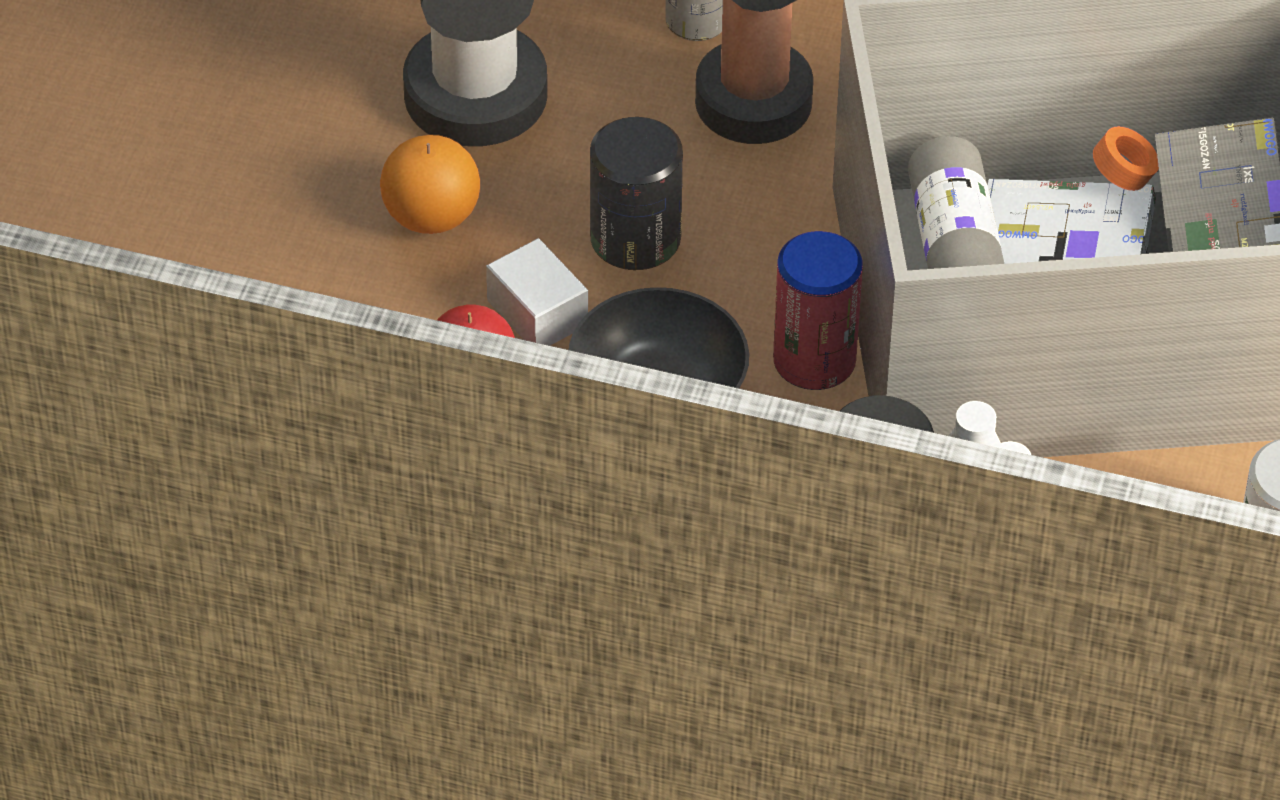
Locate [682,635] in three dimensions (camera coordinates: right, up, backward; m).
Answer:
(0.030, -0.167, -3.078)

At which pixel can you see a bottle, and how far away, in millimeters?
[953,204], 3432 millimeters

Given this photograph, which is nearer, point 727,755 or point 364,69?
point 727,755

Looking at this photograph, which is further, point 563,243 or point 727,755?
point 563,243

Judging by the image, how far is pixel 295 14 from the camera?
369.4cm

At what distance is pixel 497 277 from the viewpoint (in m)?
3.445

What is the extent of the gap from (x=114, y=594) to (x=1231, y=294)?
867 millimetres

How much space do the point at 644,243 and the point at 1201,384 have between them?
466 millimetres

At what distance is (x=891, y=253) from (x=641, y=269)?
1.093ft

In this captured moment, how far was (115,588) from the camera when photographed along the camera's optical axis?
3.238 m

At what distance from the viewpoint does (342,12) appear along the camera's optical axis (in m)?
3.696

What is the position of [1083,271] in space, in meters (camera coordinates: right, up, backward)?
(0.329, 0.095, -3.220)

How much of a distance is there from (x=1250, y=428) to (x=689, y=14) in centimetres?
61.6

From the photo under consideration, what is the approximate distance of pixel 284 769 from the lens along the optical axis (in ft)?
11.016

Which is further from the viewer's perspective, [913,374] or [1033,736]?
[913,374]

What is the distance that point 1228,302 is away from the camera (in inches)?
128.50

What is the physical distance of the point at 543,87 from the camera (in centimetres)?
359.7

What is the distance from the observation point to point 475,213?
3.548 meters

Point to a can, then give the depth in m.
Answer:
(636, 193), 3.433 m
